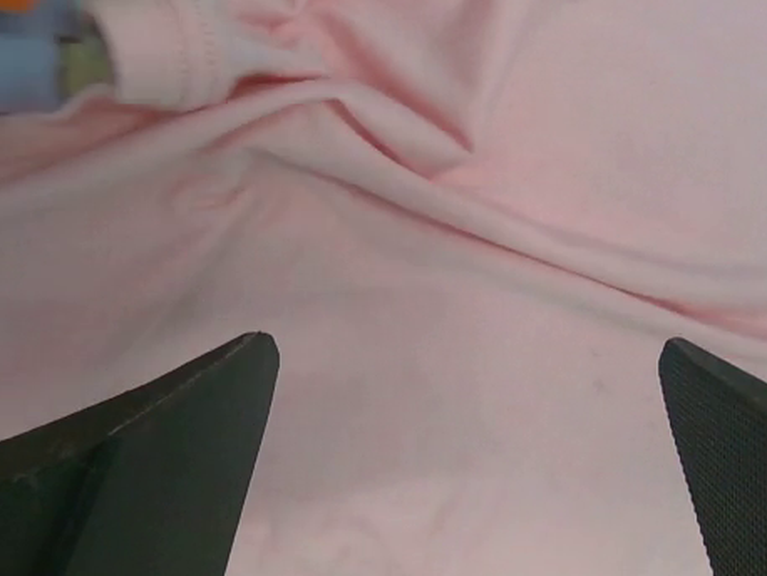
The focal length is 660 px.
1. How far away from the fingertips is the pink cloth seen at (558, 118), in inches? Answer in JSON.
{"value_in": 4.4}
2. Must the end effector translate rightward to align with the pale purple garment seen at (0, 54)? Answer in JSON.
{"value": false}
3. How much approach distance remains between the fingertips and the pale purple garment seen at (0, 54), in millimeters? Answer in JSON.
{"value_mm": 58}
